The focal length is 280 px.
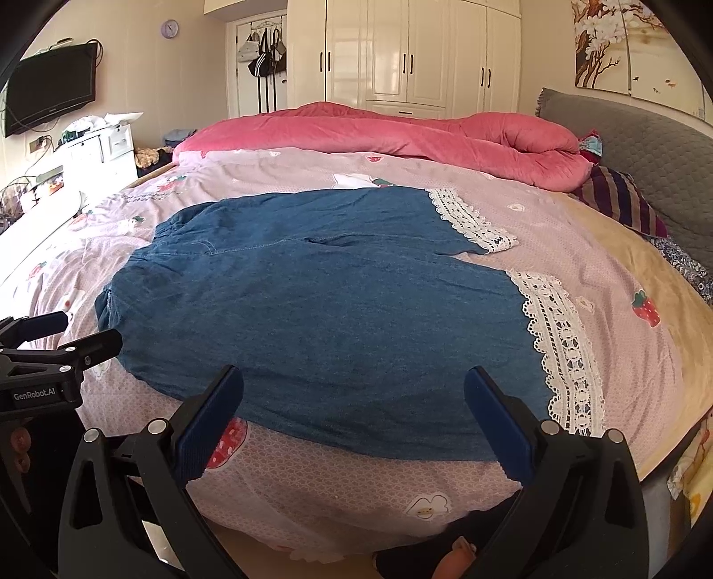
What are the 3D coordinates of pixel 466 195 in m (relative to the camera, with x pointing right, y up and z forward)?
(0.218, 0.188, 0.470)

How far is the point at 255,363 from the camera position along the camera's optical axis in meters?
0.176

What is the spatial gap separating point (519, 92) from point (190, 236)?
317.2 centimetres

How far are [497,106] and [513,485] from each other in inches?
122.12

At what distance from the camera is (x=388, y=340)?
0.637ft

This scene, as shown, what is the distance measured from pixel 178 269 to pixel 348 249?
0.193m

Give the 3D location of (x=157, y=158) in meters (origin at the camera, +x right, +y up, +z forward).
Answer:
(-1.346, 0.927, 1.348)

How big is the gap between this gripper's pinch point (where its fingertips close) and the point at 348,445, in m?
0.050

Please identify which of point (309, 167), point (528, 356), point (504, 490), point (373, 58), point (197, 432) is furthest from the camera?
point (373, 58)

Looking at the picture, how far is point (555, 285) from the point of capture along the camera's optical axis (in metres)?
0.231

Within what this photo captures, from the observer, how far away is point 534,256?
0.995 ft

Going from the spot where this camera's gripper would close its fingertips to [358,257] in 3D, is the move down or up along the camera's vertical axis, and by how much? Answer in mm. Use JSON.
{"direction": "up", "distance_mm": 72}

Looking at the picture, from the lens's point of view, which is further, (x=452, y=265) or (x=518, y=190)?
(x=518, y=190)

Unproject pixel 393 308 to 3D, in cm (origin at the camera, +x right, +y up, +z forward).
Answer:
(3.2, -1.2, 21.9)

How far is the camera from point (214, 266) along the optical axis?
0.267m

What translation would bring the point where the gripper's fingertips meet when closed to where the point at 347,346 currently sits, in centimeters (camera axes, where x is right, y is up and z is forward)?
(-0.5, -0.1, 6.0)

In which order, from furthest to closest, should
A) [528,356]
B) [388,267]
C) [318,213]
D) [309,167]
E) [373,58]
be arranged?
[373,58]
[309,167]
[318,213]
[388,267]
[528,356]

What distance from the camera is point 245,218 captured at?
362 millimetres

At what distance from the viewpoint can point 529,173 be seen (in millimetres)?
696

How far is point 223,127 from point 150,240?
79.0 cm

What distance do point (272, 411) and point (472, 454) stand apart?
125 mm

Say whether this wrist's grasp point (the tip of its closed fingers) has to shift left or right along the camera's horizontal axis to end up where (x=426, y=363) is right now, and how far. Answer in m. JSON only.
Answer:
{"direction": "right", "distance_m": 0.048}

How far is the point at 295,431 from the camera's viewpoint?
0.142 m

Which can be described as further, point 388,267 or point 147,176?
point 147,176

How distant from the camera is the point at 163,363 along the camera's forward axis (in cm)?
16.4

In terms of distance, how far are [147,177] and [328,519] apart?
1.085m

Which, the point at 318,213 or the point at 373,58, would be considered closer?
the point at 318,213
